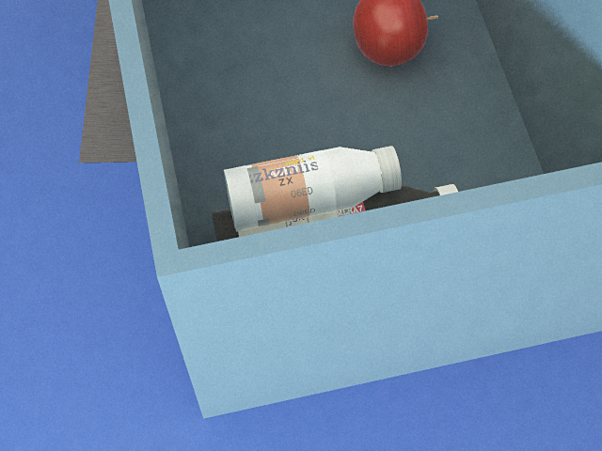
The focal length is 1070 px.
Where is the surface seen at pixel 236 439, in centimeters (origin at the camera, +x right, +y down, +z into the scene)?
(-4.4, 14.5, 72.8)

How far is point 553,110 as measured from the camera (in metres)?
0.767

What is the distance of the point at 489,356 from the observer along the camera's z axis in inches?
29.58

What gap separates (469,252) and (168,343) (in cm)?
25.9

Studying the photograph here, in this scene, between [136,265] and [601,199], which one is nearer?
[601,199]

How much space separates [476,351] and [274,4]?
1.152 feet

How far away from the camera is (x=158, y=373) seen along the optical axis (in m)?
0.752

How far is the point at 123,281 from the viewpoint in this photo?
31.00 inches

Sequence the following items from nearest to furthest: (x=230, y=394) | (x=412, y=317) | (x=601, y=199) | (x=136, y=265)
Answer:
(x=601, y=199)
(x=412, y=317)
(x=230, y=394)
(x=136, y=265)

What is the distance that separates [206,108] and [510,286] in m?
0.315

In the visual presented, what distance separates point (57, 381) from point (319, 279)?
25.7 cm

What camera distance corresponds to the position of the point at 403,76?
2.840ft

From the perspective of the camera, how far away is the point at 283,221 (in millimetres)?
719

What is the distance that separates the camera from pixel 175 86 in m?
0.867

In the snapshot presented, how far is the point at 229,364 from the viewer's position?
0.661m

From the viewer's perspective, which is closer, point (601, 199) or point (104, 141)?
point (601, 199)

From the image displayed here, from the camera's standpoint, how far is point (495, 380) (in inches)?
29.25

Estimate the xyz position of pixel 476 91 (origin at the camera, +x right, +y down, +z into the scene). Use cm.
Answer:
(14.0, -10.7, 85.7)

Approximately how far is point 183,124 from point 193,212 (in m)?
0.081

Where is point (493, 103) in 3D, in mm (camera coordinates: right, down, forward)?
(152, -96, 851)

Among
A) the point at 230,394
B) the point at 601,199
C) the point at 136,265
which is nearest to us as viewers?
the point at 601,199

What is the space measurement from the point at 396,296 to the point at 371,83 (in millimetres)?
282

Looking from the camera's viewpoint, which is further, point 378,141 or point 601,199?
point 378,141
